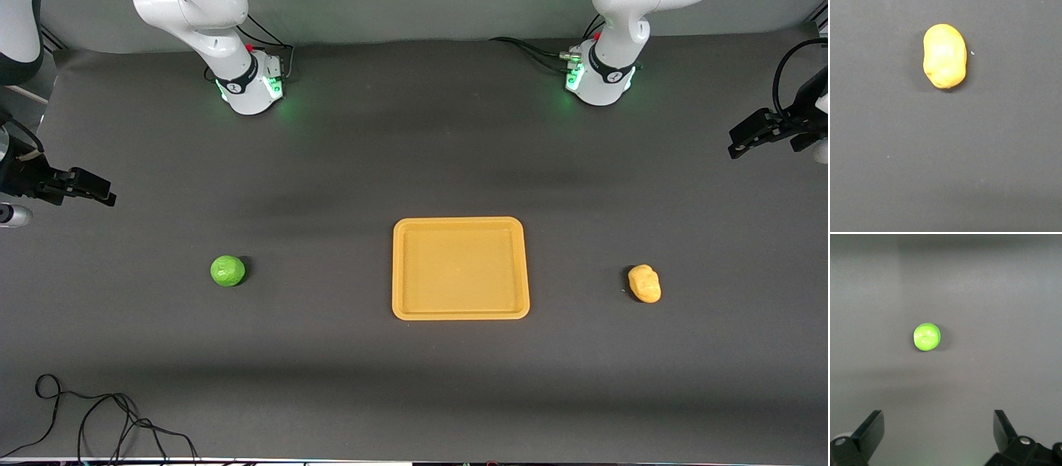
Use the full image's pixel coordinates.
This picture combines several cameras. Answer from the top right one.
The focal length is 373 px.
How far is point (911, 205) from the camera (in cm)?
62.9
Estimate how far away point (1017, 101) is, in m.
0.590
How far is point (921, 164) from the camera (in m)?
0.616
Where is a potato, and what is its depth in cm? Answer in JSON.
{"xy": [944, 57], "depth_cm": 53.5}
